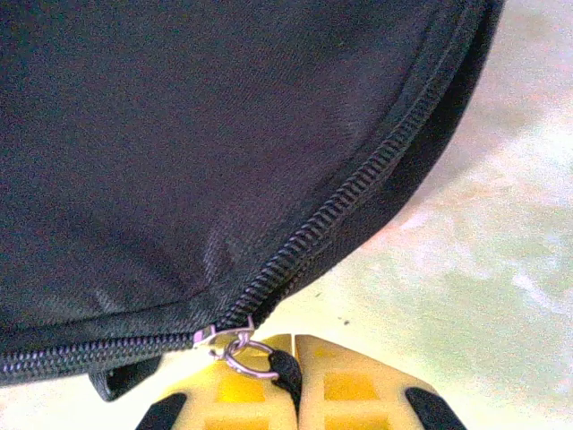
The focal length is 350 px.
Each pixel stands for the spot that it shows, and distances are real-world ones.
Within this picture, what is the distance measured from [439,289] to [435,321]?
0.043 ft

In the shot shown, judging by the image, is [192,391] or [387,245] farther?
[387,245]

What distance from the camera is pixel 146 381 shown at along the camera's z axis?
0.542 feet

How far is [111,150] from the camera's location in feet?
0.515

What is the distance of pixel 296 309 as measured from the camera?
158mm

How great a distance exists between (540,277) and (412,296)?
0.167ft

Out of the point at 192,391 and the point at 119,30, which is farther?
the point at 119,30

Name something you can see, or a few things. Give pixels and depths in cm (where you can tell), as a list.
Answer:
- zip (358, 202)
- metal ring (242, 358)
- slider (219, 337): 8.8 cm

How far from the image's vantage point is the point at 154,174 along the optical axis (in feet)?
0.485

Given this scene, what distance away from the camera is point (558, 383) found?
13.1cm

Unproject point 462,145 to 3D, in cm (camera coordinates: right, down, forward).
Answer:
(7.8, -3.2, 15.7)

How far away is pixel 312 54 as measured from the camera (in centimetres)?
15.4

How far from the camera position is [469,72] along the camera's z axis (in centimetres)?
14.5

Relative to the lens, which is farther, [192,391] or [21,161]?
[21,161]

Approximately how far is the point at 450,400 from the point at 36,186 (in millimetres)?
199

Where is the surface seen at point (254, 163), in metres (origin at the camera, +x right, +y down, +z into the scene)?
(-0.014, -0.021, 0.139)

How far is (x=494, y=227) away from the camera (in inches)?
5.79

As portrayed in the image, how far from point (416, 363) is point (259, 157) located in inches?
4.18
